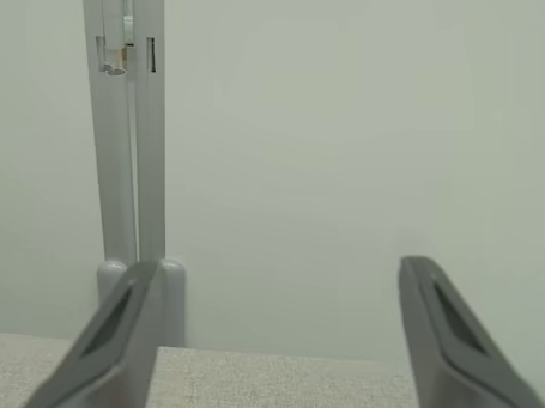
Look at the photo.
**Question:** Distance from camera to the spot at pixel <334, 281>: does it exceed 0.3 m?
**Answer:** yes

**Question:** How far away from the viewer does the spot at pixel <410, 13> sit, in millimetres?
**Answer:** 487 mm

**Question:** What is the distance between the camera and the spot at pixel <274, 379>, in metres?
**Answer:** 0.365 m

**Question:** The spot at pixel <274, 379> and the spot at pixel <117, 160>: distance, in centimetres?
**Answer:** 27.5 cm

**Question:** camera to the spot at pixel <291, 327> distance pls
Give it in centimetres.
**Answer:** 62.6 cm

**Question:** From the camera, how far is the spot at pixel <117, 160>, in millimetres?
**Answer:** 545 mm

